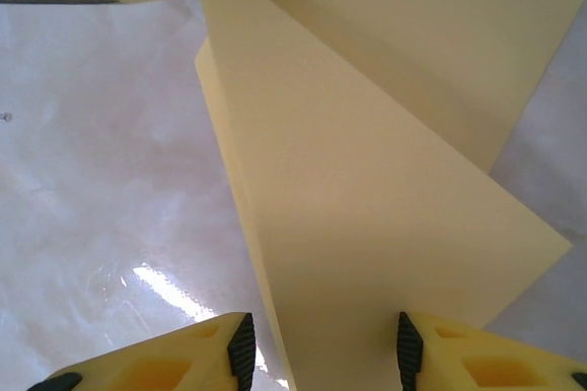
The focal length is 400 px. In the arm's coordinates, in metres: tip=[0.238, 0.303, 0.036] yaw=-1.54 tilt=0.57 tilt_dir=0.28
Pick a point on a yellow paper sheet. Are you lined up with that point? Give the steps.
Yellow paper sheet: pixel (370, 222)
Spot straight below the gripper: (338, 311)
Offset right in the image ≈ 0.010 m
Offset up in the image ≈ 0.026 m
Image right, in the arm's axes = (cos(yaw), sin(yaw)) = (cos(-1.54), sin(-1.54)) = (0.031, -1.000)
Image up, in the arm's axes = (-sin(yaw), cos(yaw)) = (1.000, 0.031)
Move = offset right × image right + offset up × image up = 0.010 × (0.031, -1.000) + 0.026 × (1.000, 0.031) = (0.026, -0.009) m
New position = tip + move = (0.238, 0.303) + (0.026, -0.009) = (0.264, 0.294) m
Length of the move = √(0.026² + (-0.009)²) = 0.028 m
Lined up (within 0.02 m)? 0.028 ≥ 0.02, so no
